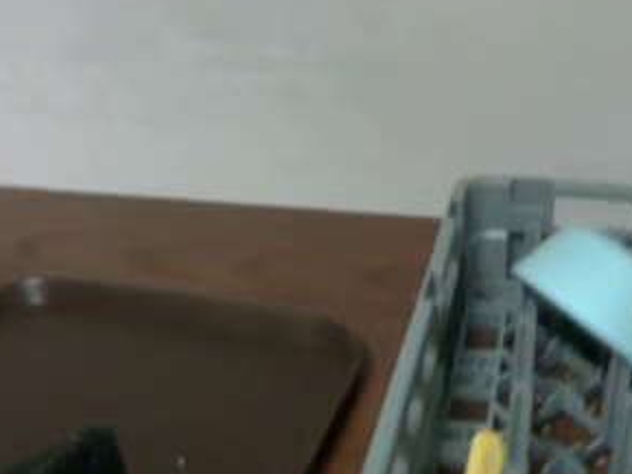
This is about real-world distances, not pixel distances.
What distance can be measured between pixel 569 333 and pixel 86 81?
0.49 meters

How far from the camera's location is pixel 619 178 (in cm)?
58.9

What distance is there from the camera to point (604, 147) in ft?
1.90

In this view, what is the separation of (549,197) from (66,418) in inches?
13.68

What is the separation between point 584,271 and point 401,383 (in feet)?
0.40

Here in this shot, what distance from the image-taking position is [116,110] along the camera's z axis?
71.0 cm

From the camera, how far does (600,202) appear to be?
499 mm

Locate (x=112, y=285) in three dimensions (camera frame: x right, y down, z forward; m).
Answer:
(-0.150, 0.036, 0.582)

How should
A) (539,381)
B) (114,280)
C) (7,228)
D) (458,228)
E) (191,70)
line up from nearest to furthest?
(539,381) → (458,228) → (114,280) → (191,70) → (7,228)

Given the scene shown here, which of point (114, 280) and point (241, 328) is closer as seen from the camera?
point (241, 328)

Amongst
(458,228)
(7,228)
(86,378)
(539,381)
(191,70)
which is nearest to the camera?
(539,381)

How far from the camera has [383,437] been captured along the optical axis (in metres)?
0.29

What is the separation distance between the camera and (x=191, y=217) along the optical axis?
0.70 metres

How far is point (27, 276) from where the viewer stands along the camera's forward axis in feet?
2.08

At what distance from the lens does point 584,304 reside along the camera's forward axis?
1.158 feet

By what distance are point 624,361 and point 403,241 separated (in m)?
0.30

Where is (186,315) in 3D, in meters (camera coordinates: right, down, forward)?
(-0.092, 0.058, 0.559)

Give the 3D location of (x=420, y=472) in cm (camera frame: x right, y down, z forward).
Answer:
(5.3, 11.8, 35.2)

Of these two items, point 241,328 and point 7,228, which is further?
point 7,228

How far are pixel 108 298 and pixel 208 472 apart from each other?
20.6 centimetres

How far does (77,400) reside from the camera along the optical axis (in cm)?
48.8

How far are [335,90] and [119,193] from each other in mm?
256

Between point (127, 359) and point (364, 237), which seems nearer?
point (127, 359)
